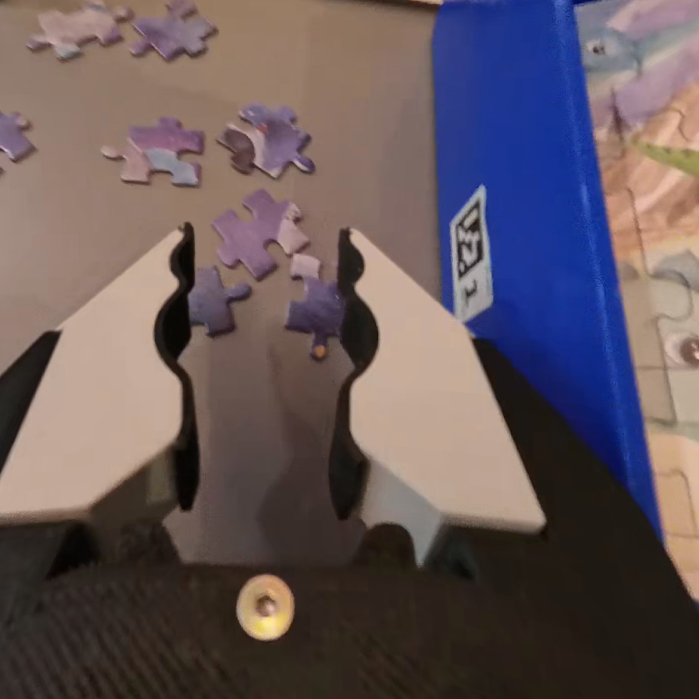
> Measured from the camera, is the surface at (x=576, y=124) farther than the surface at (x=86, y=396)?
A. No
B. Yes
B.
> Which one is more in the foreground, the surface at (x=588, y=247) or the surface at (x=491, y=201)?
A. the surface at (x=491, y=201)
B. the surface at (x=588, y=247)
B.
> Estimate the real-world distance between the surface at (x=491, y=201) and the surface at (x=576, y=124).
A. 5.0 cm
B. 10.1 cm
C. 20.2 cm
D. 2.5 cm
A.
